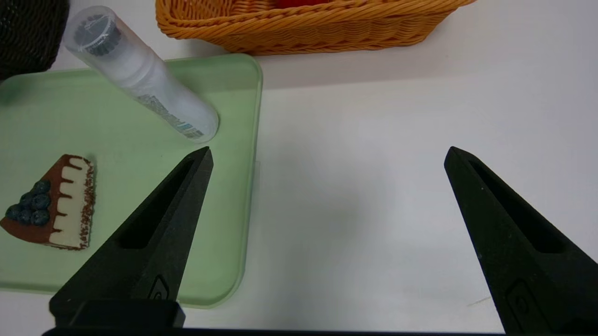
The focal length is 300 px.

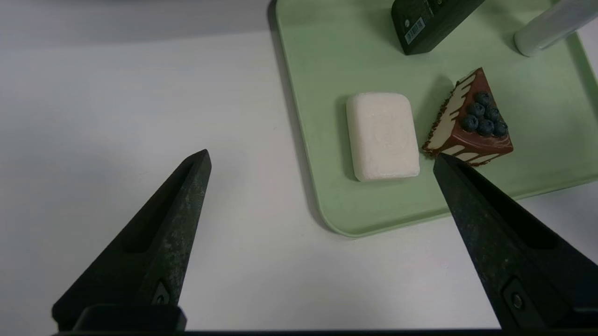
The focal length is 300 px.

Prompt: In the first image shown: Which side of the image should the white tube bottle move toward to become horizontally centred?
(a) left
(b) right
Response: (b)

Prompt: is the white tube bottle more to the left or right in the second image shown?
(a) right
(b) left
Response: (a)

